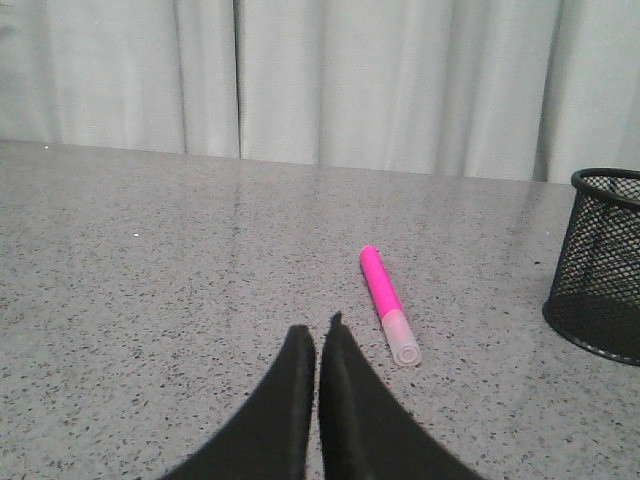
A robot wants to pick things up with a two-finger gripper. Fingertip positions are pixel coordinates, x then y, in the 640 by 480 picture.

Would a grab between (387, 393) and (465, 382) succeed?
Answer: No

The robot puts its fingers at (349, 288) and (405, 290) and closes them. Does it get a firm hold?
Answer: Yes

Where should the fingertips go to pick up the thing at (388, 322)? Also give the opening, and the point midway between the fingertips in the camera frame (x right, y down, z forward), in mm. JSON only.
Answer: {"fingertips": [[355, 301], [408, 302]], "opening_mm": 36, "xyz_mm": [41, 54, 326]}

